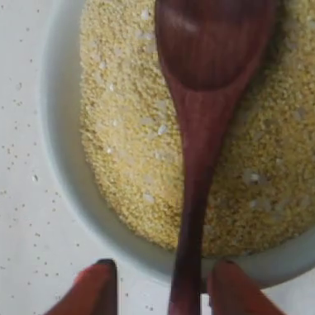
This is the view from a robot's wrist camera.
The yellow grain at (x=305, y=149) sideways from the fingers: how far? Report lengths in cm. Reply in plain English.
Best guess: 4.0 cm right.
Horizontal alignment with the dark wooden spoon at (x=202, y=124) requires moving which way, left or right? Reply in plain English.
For the dark wooden spoon at (x=202, y=124), it's right.
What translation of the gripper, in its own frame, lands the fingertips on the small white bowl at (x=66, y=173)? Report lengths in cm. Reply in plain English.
Head 3.9 cm left, 1.9 cm up and 4.6 cm forward.
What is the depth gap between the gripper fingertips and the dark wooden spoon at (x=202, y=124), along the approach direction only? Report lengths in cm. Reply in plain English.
Approximately 2.4 cm.
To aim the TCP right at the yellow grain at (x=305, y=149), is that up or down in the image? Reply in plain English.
It has to go up to point at the yellow grain at (x=305, y=149).
